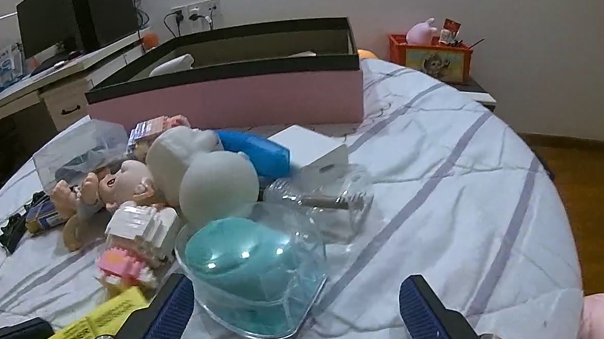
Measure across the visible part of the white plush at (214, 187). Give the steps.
Real span ≈ 4.2 cm
Opposite edges: (179, 195), (257, 178)
Span in the image = √((257 − 179)² + (195 − 178)²) = 80 px
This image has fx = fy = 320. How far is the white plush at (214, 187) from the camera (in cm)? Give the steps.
Distance = focal length × real span / span in the image = 320 × 4.2 / 80 = 16.8 cm
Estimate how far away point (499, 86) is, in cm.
128.1
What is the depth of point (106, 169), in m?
0.182
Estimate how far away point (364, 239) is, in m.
0.154
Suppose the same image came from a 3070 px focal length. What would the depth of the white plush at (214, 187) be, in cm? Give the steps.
Distance = focal length × real span / span in the image = 3070 × 4.2 / 80 = 161.2 cm
